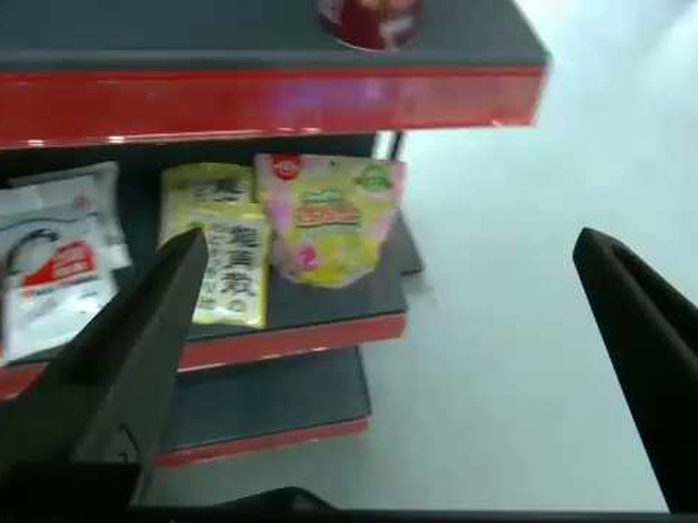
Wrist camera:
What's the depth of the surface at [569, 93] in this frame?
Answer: I'd estimate 187.6 cm.
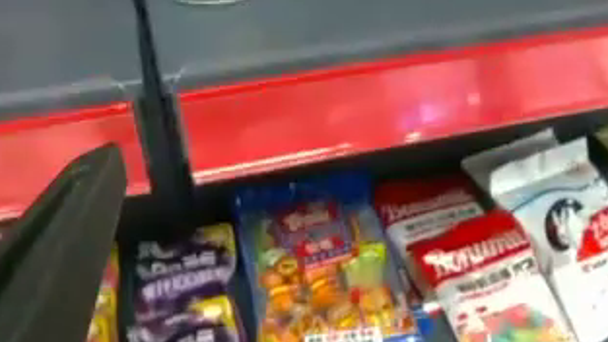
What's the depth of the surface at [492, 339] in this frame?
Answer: I'd estimate 62.0 cm.
